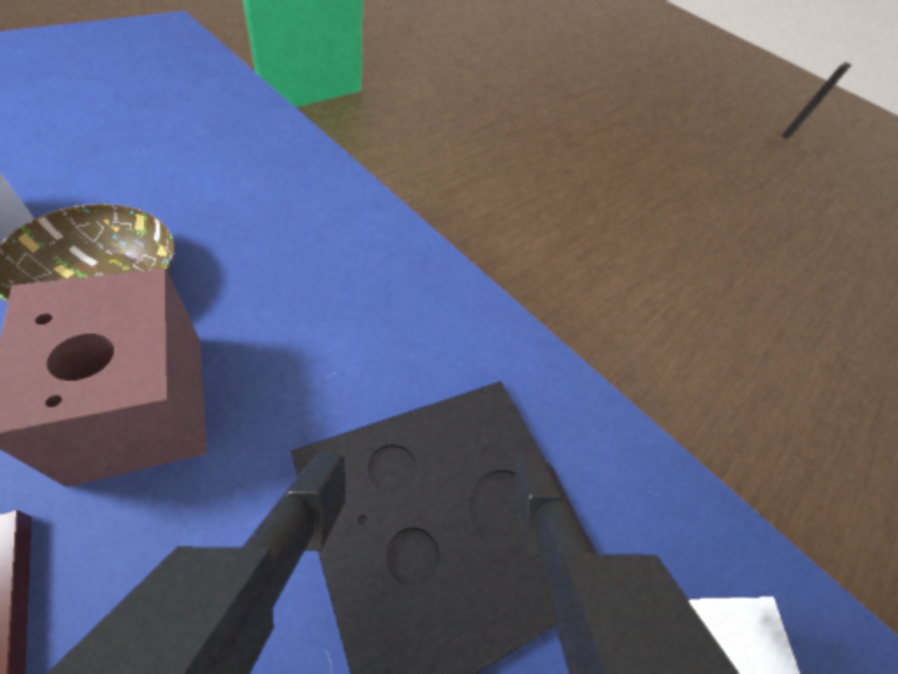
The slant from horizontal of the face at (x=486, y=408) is 0 deg.
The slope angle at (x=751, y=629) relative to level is 45 deg.
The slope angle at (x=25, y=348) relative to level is 0 deg.
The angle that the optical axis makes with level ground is 53 deg.
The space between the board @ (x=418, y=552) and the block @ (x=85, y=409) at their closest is 0.055 m.
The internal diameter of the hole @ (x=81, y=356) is 0.031 m.
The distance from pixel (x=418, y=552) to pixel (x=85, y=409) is 0.203 m.
